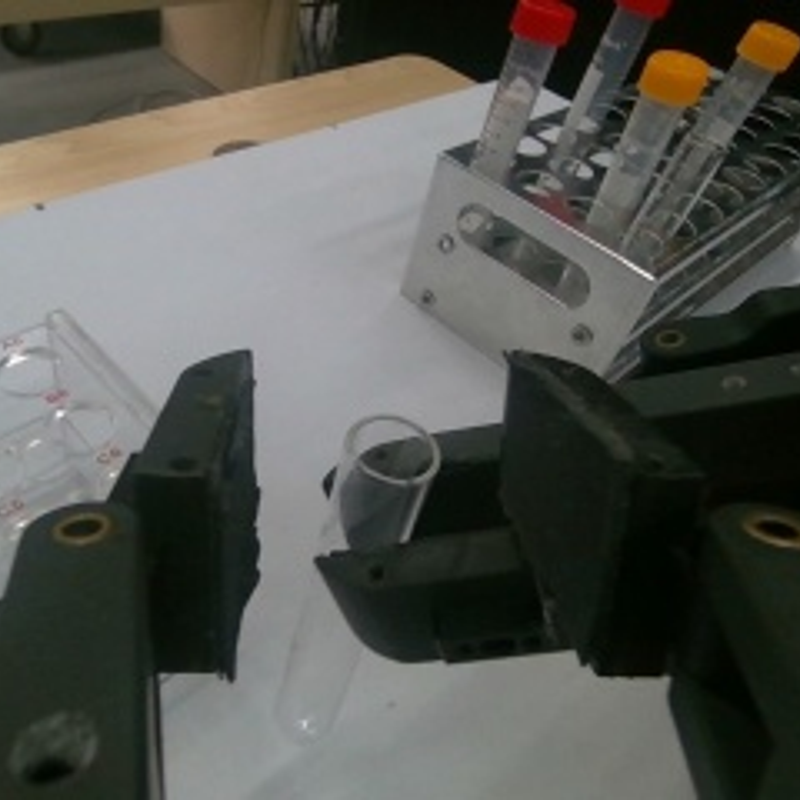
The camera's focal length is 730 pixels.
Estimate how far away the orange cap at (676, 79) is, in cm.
24.3
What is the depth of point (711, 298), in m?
0.352
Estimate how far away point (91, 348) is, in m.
0.193
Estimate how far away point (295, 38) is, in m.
1.809
